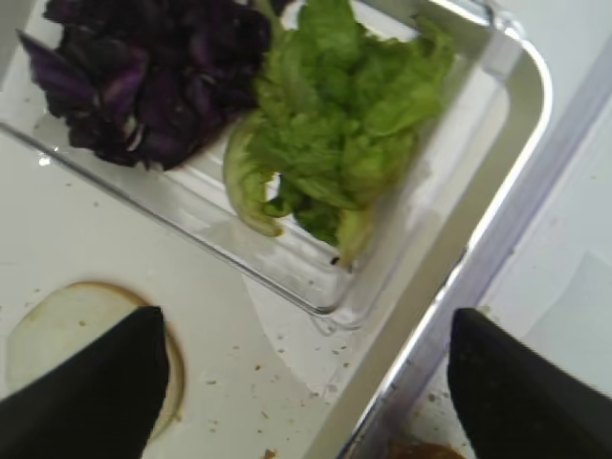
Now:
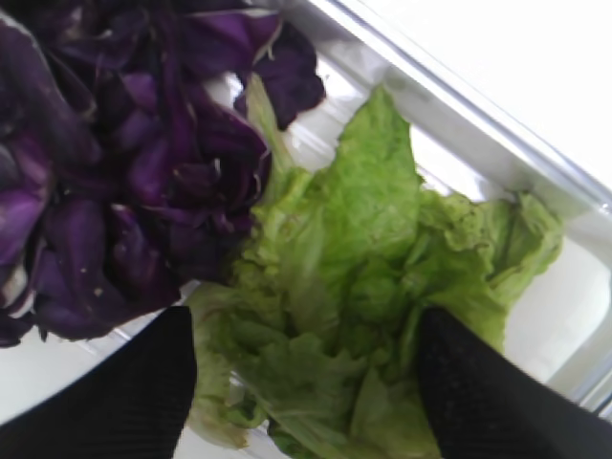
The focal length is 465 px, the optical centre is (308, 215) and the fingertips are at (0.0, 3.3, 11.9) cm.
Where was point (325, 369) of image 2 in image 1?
[314, 133]
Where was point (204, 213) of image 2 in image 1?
[235, 67]
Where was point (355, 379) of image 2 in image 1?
[337, 143]
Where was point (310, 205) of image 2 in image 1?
[293, 40]
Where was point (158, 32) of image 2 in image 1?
out of view
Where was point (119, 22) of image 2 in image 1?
out of view
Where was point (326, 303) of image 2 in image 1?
[309, 91]
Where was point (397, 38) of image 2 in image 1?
out of view
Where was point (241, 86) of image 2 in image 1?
out of view
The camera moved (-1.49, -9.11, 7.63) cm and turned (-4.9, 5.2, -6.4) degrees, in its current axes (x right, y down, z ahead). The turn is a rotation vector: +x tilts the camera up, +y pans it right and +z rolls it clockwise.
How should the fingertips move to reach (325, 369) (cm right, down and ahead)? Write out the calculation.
Same point in image 1: (314, 133)
Lens distortion: small
Corrected for the turn = (314, 133) rotated by (4.9, -5.2, 6.4) degrees = (283, 90)
Shift in y = 90 - 369 = -279 px
Pixels from centre = 90 - 215 = -125 px
Depth = (focal length * move down - pixels from centre * move ahead) / shift = (465 * (-9.11) - (-125) * 7.63) / (-279) = (-4236.15 - (-953.75)) / (-279) = -3282.4 / (-279) = 11.8 cm
Right of the camera = (x - centre x) * depth / focal length = (325 - 308) * 11.8 / 465 = 0.4 cm
Down from the camera = (y - centre y) * depth / focal length = (369 - 215) * 11.8 / 465 = 3.9 cm
Offset = (right, down, depth) - fingertips = (0.4, 3.9, 11.8) - (0.0, 3.3, 11.9) = (0.4, 0.6, -0.1) cm
Between the fingers? yes
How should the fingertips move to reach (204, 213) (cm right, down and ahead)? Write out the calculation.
Same point in image 1: (235, 67)
Lens distortion: small
Corrected for the turn = (235, 67) rotated by (4.9, -5.2, 6.4) degrees = (208, 9)
Shift in y = 9 - 213 = -204 px
Pixels from centre = 9 - 215 = -206 px
Depth = (focal length * move down - pixels from centre * move ahead) / shift = (465 * (-9.11) - (-206) * 7.63) / (-204) = (-4236.15 - (-1571.78)) / (-204) = -2664.37 / (-204) = 13.1 cm
Right of the camera = (x - centre x) * depth / focal length = (204 - 308) * 13.1 / 465 = -2.9 cm
Down from the camera = (y - centre y) * depth / focal length = (213 - 215) * 13.1 / 465 = -0.1 cm
Offset = (right, down, depth) - fingertips = (-2.9, -0.1, 13.1) - (0.0, 3.3, 11.9) = (-2.9, -3.4, 1.2) cm
Between the fingers? no
